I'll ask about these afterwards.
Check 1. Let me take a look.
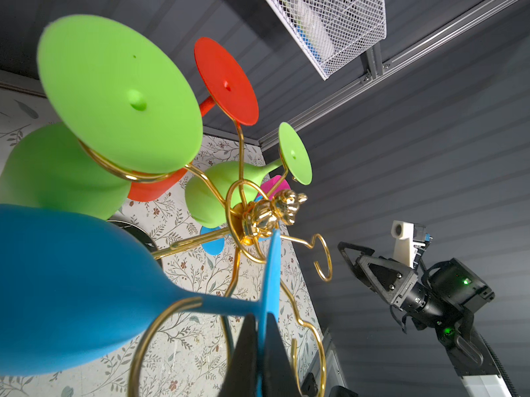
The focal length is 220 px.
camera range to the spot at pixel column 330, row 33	334 mm.
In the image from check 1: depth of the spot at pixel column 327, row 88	725 mm.
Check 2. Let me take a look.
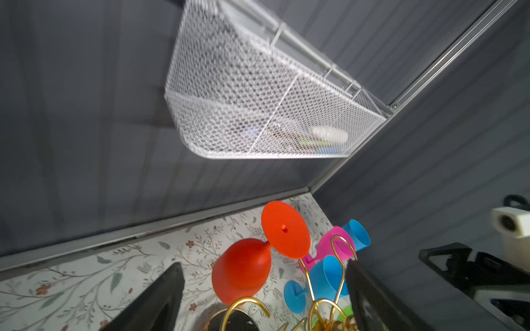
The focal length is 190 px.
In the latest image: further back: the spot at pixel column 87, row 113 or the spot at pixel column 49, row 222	The spot at pixel column 49, row 222.
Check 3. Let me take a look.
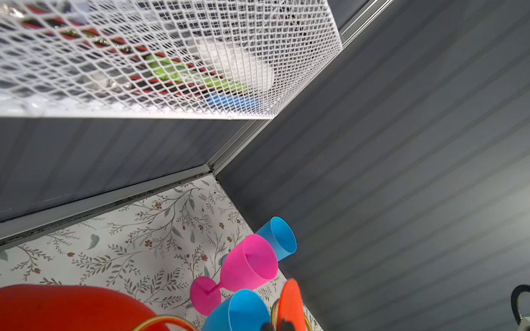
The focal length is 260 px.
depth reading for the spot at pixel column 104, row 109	116 mm.
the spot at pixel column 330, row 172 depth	721 mm.
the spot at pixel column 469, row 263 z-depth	615 mm.
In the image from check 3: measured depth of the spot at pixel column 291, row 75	282 mm.
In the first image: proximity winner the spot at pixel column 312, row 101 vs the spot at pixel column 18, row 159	The spot at pixel column 18, row 159.
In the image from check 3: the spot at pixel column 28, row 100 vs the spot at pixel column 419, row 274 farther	The spot at pixel column 419, row 274.
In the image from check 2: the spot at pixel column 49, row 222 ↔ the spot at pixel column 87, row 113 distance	232 mm.
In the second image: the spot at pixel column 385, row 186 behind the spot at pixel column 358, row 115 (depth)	455 mm.
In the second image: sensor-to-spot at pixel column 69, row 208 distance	314 mm.
